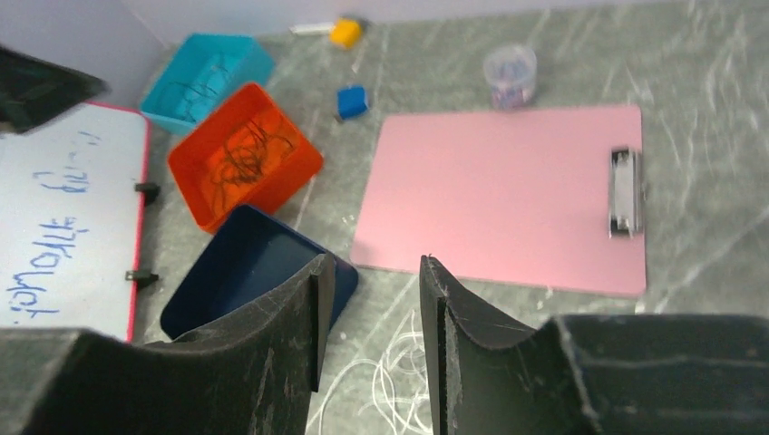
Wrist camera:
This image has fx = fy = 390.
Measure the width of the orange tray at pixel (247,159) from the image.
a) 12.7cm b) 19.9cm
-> b
